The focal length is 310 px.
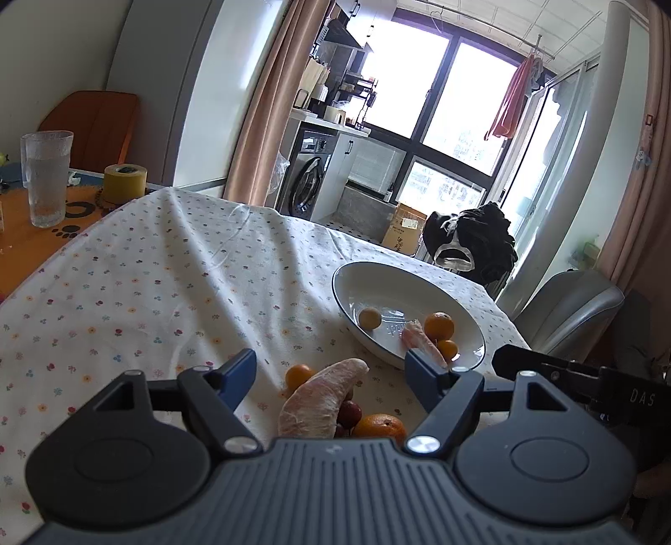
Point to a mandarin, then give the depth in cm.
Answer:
[381, 425], 20.7 cm

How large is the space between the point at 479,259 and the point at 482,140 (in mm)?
1764

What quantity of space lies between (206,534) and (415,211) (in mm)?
2772

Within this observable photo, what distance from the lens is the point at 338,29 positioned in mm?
1521

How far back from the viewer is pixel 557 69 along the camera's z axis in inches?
63.87

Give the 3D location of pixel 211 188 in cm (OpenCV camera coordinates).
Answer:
(-47.4, -35.8, 112.5)

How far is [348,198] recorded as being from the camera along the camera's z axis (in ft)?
9.463

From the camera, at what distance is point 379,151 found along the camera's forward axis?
9.034 feet

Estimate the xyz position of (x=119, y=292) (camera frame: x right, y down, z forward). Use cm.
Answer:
(-21.1, 1.3, 25.8)

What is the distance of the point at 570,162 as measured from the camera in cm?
100.3

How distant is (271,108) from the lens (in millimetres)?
1124

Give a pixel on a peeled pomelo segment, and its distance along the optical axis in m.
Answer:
(318, 400), 0.209 m

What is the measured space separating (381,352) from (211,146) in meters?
1.020

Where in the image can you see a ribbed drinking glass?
(45, 178)

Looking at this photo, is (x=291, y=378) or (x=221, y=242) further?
(x=221, y=242)

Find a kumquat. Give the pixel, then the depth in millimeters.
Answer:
(299, 375), 243 millimeters

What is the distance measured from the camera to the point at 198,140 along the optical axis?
3.018 ft

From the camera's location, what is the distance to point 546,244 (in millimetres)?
1145

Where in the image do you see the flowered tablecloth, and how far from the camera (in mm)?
[159,273], 310 mm

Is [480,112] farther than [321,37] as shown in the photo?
Yes

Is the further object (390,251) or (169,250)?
(390,251)

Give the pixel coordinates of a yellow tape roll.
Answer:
(124,183)

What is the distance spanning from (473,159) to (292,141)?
178.0 cm
